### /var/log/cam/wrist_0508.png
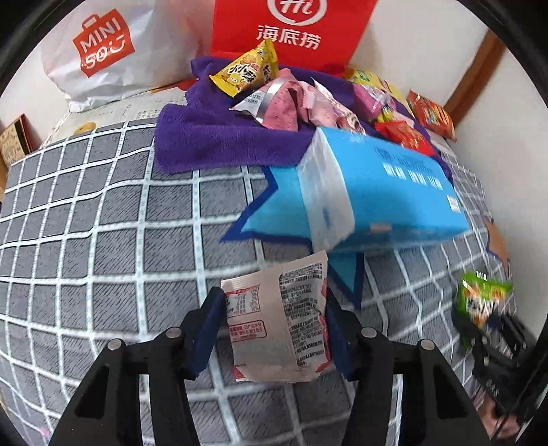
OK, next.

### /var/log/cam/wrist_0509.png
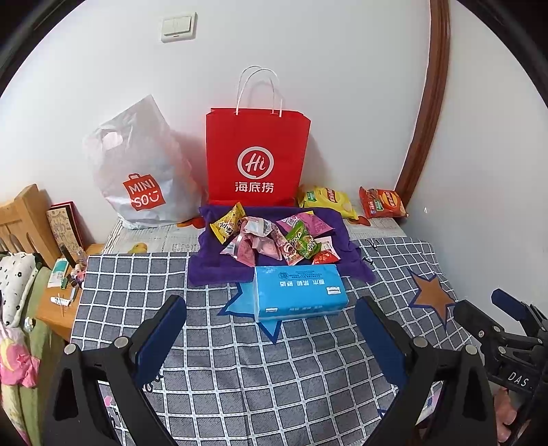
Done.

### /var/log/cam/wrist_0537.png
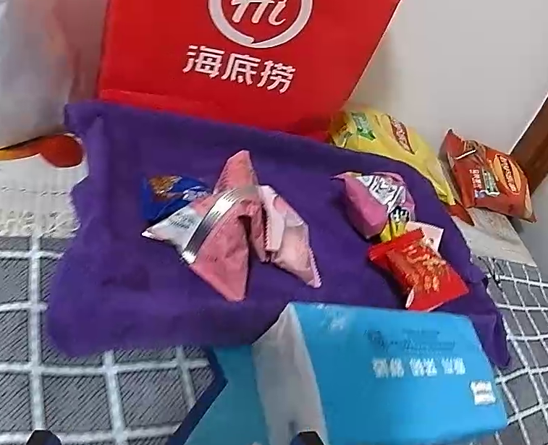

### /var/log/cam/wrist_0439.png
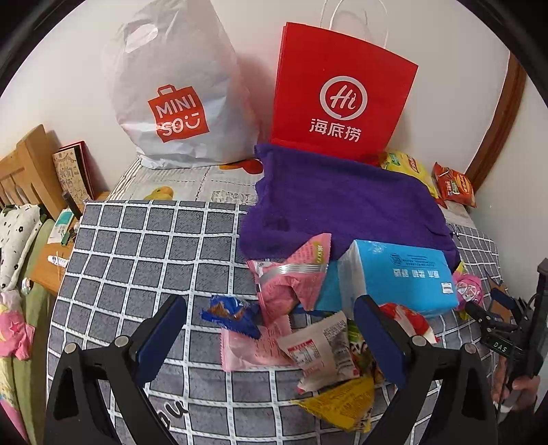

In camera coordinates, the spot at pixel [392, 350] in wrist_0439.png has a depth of 6.5 cm.
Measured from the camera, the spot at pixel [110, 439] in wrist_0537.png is 19.6 cm away.
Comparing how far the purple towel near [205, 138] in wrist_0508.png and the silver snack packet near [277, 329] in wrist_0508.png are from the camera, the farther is the purple towel.
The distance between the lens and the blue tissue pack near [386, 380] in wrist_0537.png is 22.4 cm.
